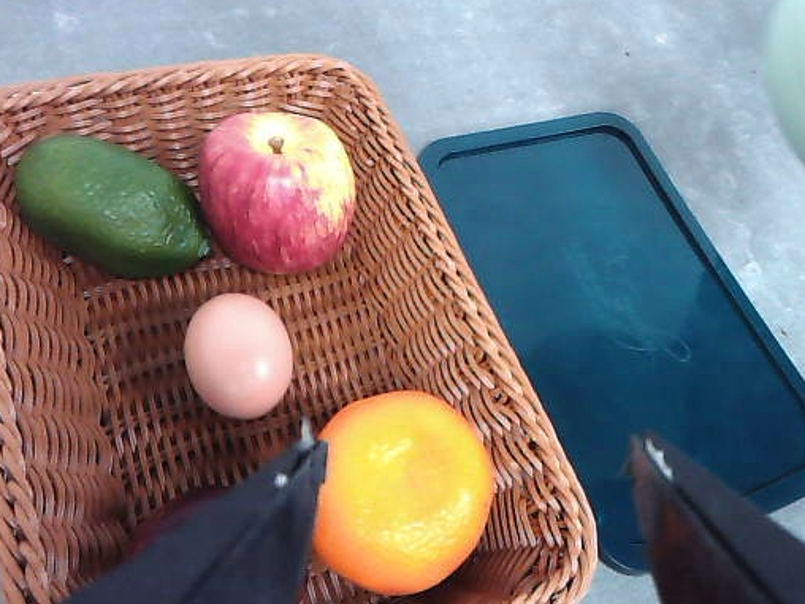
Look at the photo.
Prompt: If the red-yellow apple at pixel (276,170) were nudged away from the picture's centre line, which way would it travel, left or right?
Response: Left.

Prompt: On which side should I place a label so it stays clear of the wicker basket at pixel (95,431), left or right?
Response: Right.

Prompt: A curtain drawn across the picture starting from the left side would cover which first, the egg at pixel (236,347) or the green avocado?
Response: The green avocado.

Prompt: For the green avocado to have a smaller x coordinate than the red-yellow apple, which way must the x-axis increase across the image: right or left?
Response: Right.

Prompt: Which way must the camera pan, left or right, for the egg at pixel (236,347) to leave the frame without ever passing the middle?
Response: Right.

